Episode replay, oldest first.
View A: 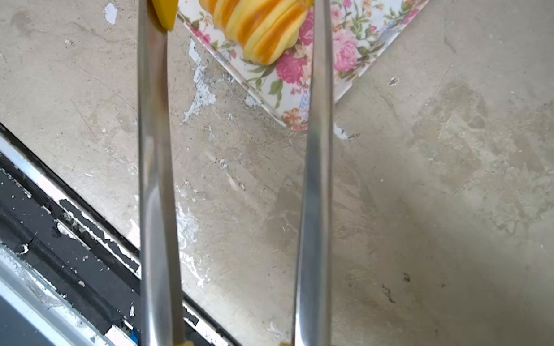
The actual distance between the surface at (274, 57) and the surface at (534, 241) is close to 28 centimeters.
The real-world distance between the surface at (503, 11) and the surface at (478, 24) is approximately 3 centimeters.
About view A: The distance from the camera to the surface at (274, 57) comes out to 25 centimeters.
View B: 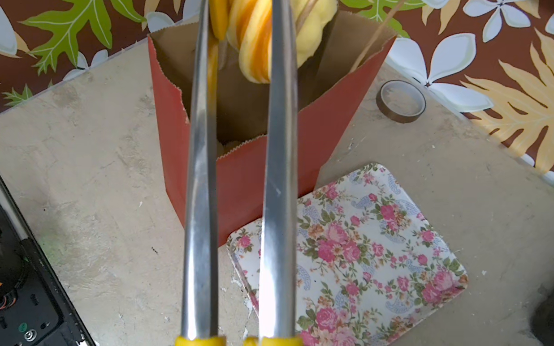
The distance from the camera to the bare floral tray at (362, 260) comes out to 46 centimeters.
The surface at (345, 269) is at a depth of 45 centimeters.
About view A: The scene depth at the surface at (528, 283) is 30 centimeters.
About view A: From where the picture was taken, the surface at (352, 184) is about 28 centimeters away.
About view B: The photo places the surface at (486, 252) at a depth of 51 centimeters.
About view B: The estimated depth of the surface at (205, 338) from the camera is 7 centimeters.
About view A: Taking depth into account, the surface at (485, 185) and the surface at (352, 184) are 12 centimeters apart.
